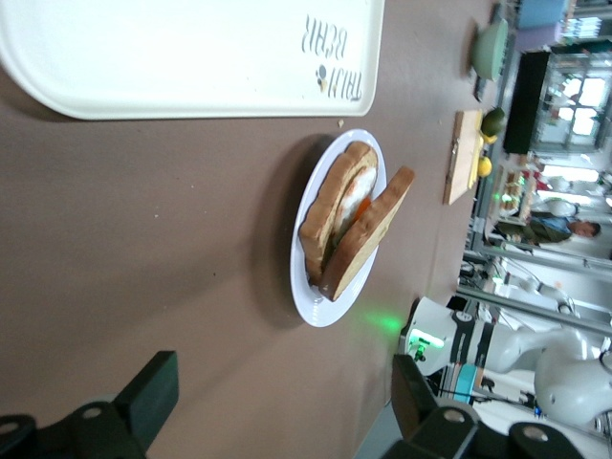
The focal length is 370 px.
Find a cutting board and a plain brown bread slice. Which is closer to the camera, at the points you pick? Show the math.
Cutting board: pixel (462, 177), depth ≈ 104.5 cm
Plain brown bread slice: pixel (360, 241), depth ≈ 33.5 cm
Compare the depths: 33.5 < 104.5
Closer: plain brown bread slice
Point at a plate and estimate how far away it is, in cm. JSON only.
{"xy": [319, 311], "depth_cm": 40.4}
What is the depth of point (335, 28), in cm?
36.2
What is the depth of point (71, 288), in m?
0.202
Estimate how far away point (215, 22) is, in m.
0.241
